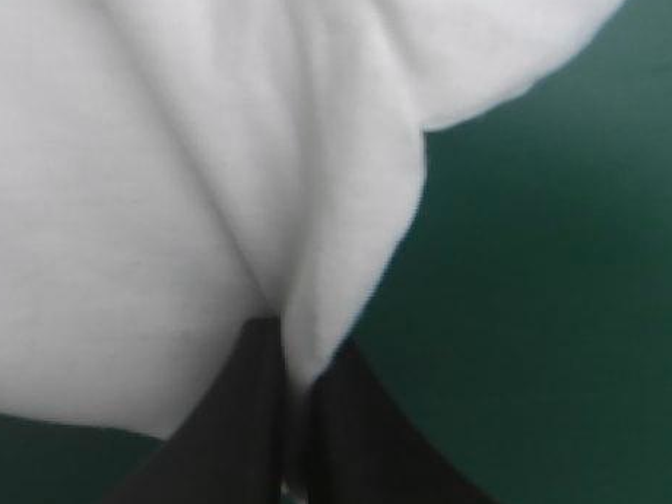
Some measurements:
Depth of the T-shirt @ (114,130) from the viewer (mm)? 101
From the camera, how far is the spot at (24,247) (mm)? 108
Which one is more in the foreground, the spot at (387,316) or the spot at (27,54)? spot at (27,54)
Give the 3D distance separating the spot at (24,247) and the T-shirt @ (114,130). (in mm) 24
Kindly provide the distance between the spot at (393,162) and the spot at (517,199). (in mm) 21
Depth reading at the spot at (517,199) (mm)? 110
